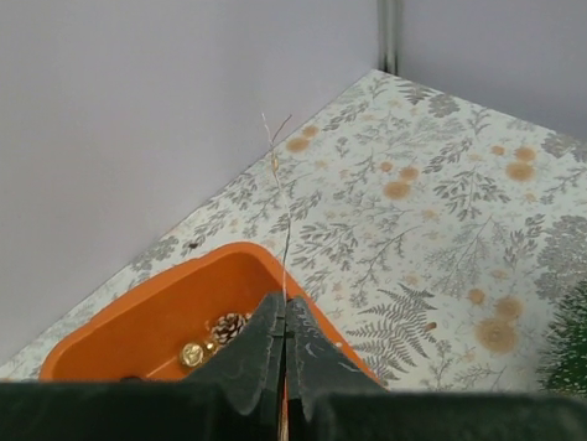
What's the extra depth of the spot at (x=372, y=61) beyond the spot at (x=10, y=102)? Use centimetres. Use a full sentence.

The spot at (x=372, y=61) is more remote from the camera than the spot at (x=10, y=102) by 44.4 cm.

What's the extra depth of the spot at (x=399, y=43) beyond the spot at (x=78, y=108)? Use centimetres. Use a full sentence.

The spot at (x=399, y=43) is more remote from the camera than the spot at (x=78, y=108) by 36.9 cm.

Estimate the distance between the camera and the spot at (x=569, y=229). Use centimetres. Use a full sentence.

In camera coordinates, the spot at (x=569, y=229) has a depth of 63.7 cm.

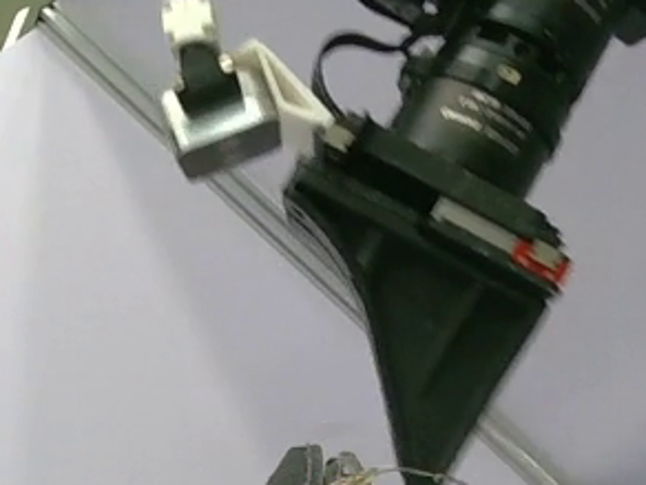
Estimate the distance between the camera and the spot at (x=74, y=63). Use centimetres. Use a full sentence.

In camera coordinates, the spot at (x=74, y=63) has a depth of 108.7 cm.

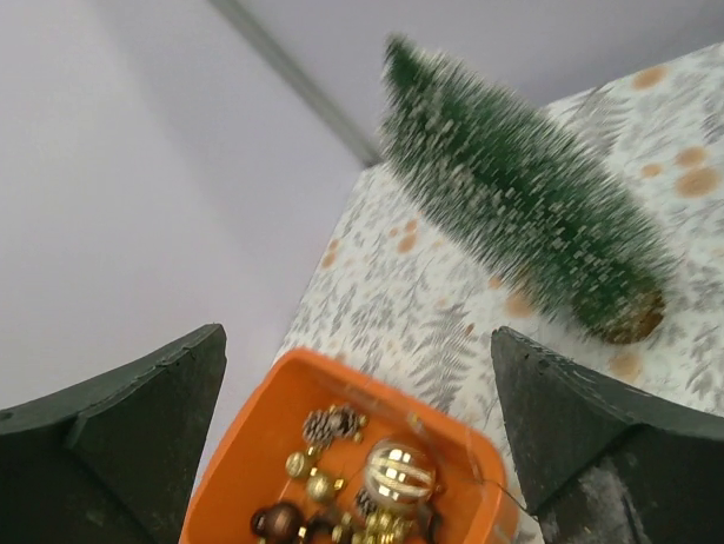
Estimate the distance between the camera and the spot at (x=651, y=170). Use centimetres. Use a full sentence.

In camera coordinates, the spot at (x=651, y=170) has a depth of 53.5 cm.

